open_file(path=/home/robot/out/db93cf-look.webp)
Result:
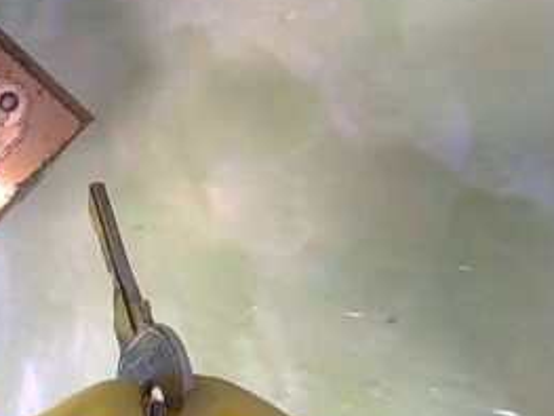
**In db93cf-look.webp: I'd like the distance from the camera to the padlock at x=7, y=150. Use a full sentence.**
The estimated depth of the padlock at x=7, y=150 from the camera is 130mm.

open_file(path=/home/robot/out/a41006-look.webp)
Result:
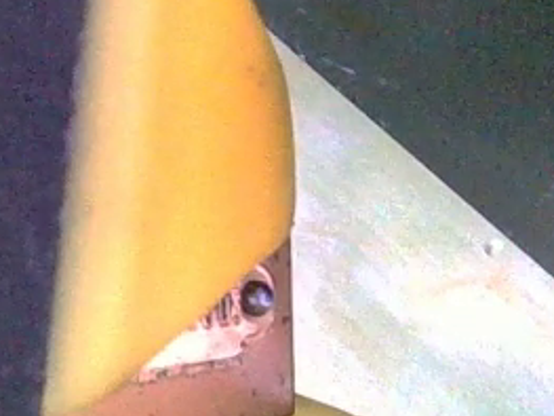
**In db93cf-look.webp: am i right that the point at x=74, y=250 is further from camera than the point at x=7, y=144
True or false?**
true

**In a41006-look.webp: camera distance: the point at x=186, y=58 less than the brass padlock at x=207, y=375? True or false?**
true

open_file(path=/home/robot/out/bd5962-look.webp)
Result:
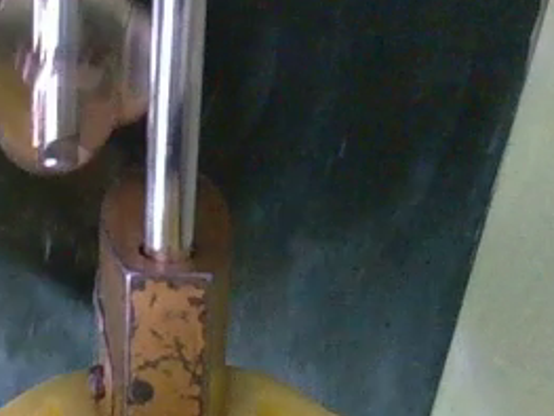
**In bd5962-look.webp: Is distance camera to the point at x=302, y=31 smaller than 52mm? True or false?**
false

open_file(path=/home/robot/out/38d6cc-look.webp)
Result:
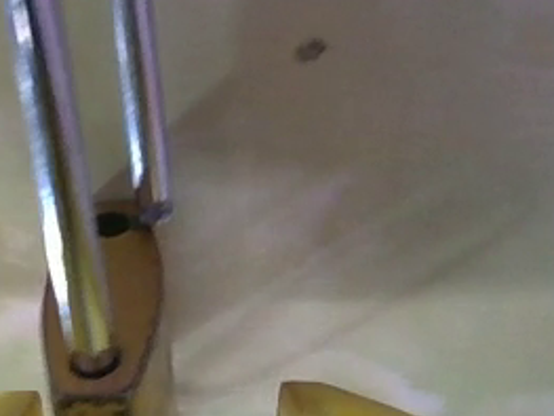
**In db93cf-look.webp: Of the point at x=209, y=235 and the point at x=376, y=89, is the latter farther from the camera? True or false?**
false

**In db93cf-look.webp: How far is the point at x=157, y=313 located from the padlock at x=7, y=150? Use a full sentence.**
Between the point at x=157, y=313 and the padlock at x=7, y=150, the distance is 42mm.

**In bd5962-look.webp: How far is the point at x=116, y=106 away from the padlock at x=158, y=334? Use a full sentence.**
A string stretched from the point at x=116, y=106 to the padlock at x=158, y=334 would measure 28mm.

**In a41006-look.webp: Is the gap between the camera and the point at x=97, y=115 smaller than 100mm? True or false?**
true

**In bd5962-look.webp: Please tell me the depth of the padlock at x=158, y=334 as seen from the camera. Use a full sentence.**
The z-distance from the camera to the padlock at x=158, y=334 is 79mm.

